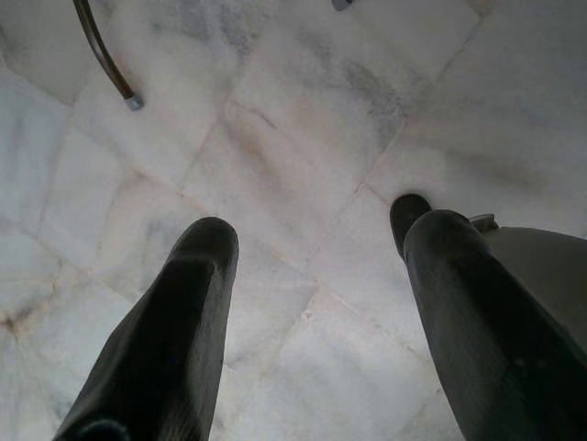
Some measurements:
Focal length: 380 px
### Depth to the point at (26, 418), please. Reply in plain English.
Along the camera's viewing axis, the point at (26, 418) is 820 millimeters out.

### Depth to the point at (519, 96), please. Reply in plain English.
Along the camera's viewing axis, the point at (519, 96) is 552 millimeters out.

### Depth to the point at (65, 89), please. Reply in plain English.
Along the camera's viewing axis, the point at (65, 89) is 699 millimeters out.

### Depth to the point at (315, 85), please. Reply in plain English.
Along the camera's viewing axis, the point at (315, 85) is 605 millimeters out.

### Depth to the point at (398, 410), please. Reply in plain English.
Along the camera's viewing axis, the point at (398, 410) is 645 millimeters out.

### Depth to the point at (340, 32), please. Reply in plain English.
Along the camera's viewing axis, the point at (340, 32) is 589 millimeters out.

